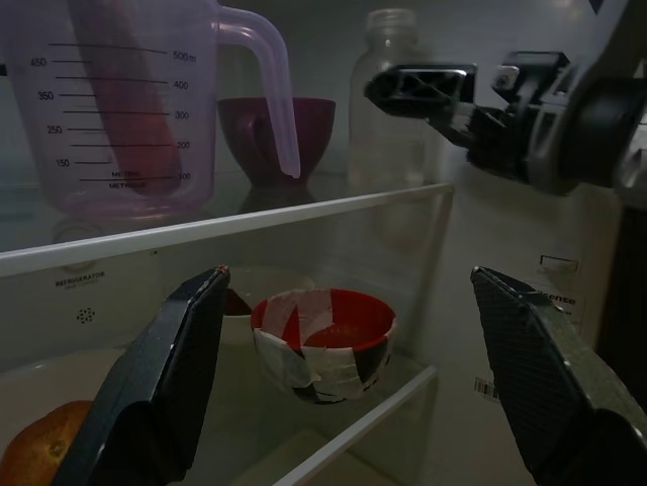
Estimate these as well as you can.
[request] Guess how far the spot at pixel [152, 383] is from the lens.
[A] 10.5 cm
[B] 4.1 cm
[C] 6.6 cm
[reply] [C]
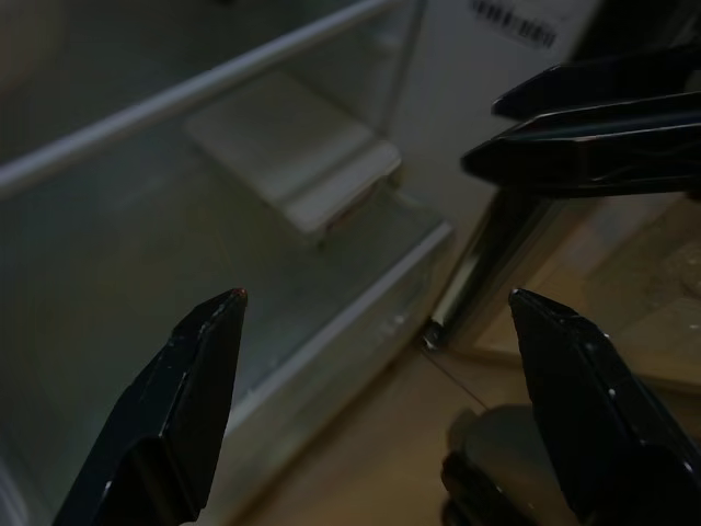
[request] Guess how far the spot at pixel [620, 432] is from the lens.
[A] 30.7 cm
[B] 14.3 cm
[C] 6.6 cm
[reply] [C]
